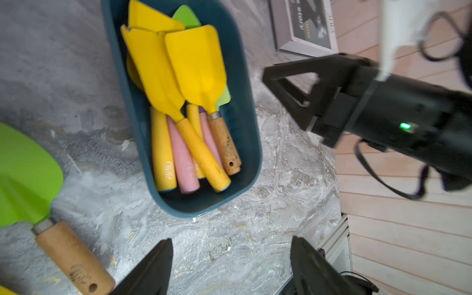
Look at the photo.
### how far till the fingertips are even with the dark teal plastic storage box @ 204,199
[millimeters]
approximately 97 millimeters

### Compute the lateral displacement of the wooden handle @ 59,242 from the center of the fingertips. [millimeters]
left 156 millimeters

### I need the approach-axis distance from the fingertips to the wooden handle @ 59,242. [millimeters]
approximately 36 millimeters

### Which side would I find the yellow shovel @ 145,42 on relative to my fingers, left or right?
left

### Along the gripper's axis, how far is the yellow shovel @ 145,42 ahead of the jaws? [millimeters]
approximately 134 millimeters

### Compute the up-down displacement of the yellow shovel @ 145,42 from the gripper's pointing axis in the tool frame. [millimeters]
up 104 millimeters

### The dark teal plastic storage box @ 204,199 - right of the hand or not? Write 1 for yes and 0 for no.
0

